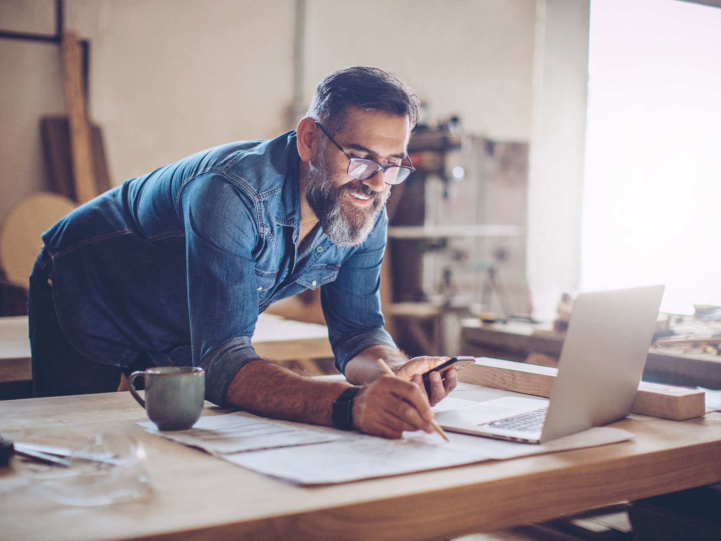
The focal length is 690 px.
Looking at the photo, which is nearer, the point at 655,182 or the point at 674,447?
the point at 674,447

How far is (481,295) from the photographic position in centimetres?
731

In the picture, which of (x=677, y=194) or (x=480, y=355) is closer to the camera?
(x=480, y=355)

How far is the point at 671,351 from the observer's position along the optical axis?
7.69 feet

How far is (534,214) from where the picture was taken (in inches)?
277

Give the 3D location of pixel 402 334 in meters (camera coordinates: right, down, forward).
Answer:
(0.37, 0.56, 6.05)

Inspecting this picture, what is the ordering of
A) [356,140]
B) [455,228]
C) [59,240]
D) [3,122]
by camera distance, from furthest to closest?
[455,228]
[3,122]
[59,240]
[356,140]

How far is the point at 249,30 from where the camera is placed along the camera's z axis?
19.6ft

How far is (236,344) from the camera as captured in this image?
133cm

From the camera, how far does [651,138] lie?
5687 millimetres

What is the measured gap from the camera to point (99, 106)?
5.35 m

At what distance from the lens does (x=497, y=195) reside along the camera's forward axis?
718cm

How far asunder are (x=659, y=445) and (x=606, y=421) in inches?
5.9

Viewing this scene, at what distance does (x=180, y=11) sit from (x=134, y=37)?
458mm

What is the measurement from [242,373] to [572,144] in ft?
19.9

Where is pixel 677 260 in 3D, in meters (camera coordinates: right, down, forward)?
(2.45, -0.08, 5.37)

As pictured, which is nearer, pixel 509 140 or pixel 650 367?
pixel 650 367

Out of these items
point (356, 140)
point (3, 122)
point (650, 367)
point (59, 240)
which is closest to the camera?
point (356, 140)

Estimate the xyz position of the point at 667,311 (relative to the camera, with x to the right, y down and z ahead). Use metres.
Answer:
(1.29, 0.17, 2.91)

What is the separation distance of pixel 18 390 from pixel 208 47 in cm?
412

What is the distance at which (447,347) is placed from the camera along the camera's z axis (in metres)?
5.84

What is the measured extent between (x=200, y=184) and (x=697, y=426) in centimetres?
107

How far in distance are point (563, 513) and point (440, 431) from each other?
0.21m
